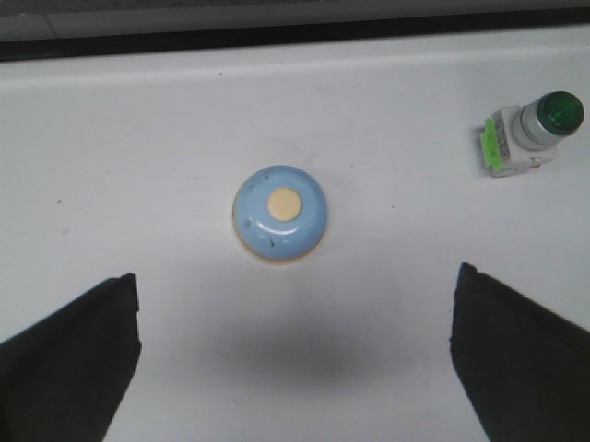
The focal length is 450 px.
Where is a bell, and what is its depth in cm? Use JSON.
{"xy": [280, 213], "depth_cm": 26.6}
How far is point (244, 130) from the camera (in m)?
0.318
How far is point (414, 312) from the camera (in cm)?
30.0
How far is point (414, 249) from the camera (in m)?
0.310
